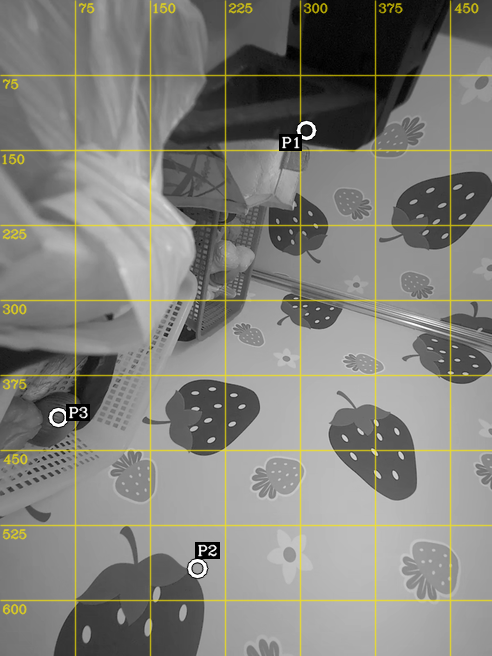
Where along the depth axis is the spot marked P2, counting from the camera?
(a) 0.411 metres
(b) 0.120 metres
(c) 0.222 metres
(a) 0.411 metres
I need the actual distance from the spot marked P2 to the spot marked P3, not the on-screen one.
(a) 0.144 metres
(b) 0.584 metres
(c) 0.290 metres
(c) 0.290 metres
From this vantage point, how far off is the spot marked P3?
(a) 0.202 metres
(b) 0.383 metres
(b) 0.383 metres
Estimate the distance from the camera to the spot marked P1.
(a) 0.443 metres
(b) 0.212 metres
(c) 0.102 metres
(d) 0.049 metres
(c) 0.102 metres
